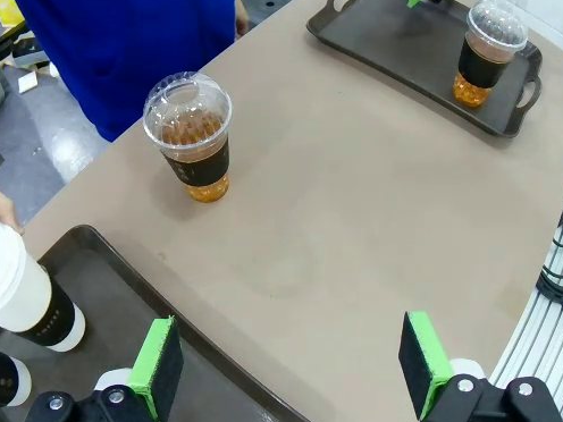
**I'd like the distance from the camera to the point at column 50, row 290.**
339 millimetres

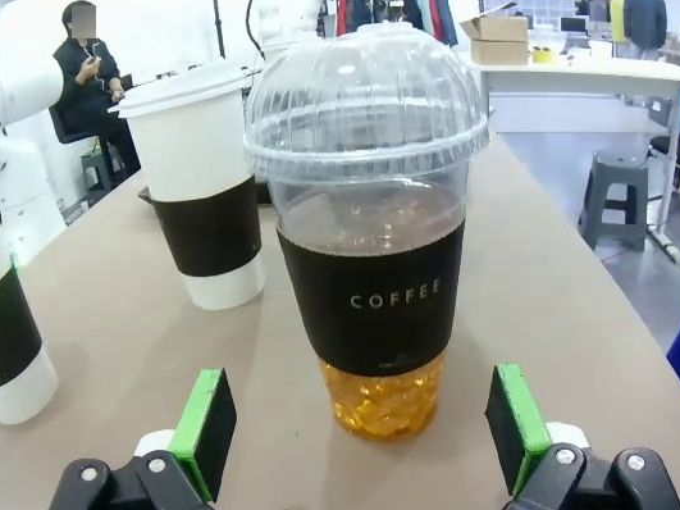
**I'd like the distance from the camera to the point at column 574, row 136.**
3726 millimetres

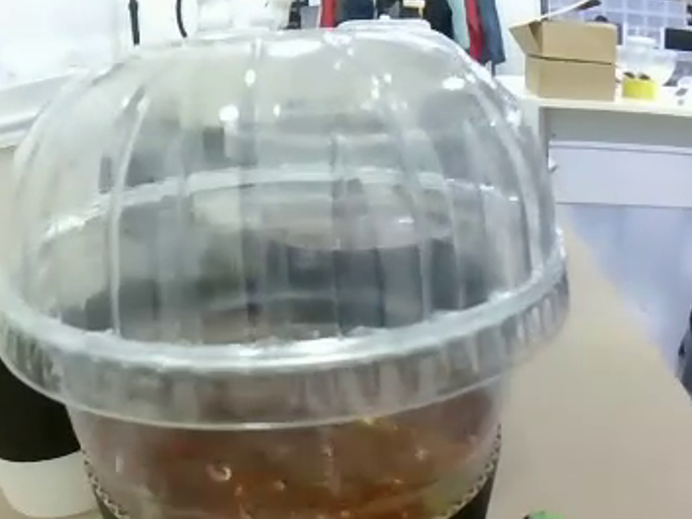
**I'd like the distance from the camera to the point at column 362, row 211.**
81 millimetres

